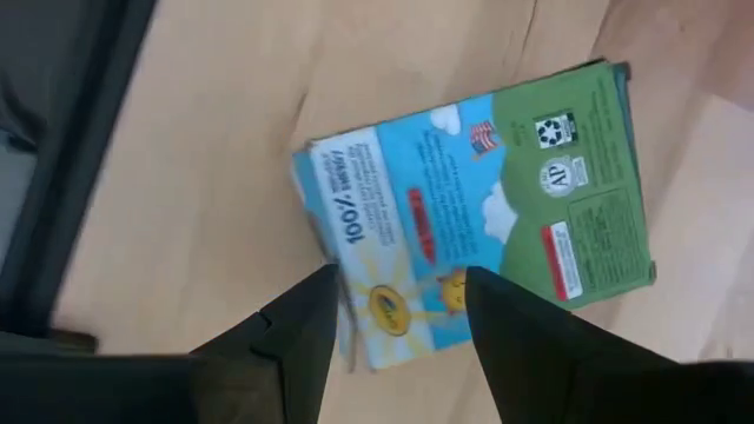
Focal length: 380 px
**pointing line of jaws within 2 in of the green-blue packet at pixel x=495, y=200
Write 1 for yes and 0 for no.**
1

